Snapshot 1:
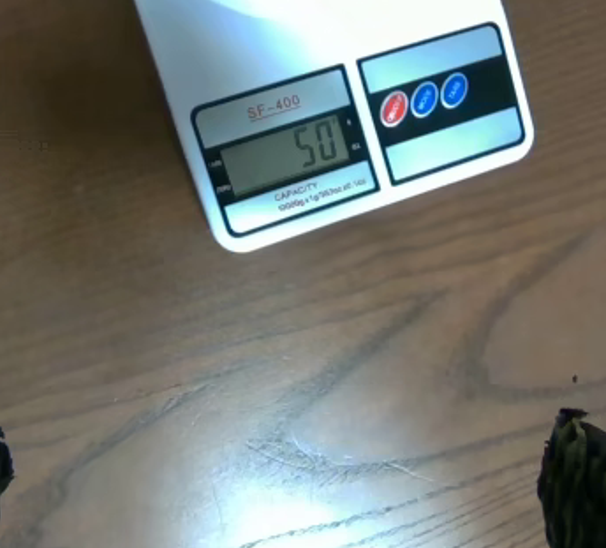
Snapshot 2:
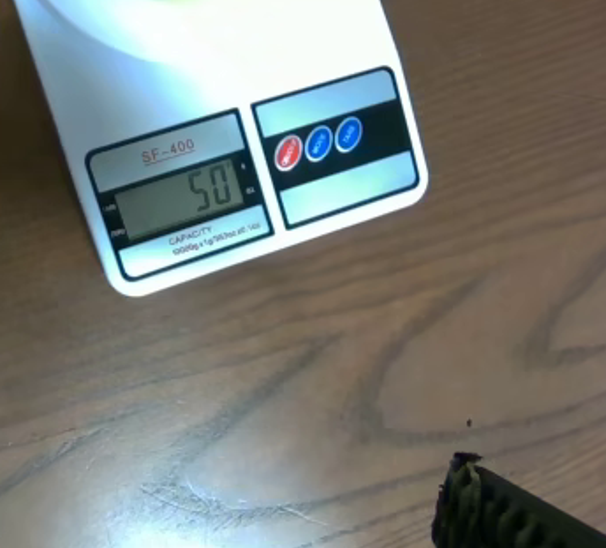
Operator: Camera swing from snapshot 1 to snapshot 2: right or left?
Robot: Right
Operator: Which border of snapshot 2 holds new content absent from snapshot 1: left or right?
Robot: Right
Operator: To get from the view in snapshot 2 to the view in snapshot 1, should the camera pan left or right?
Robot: Left
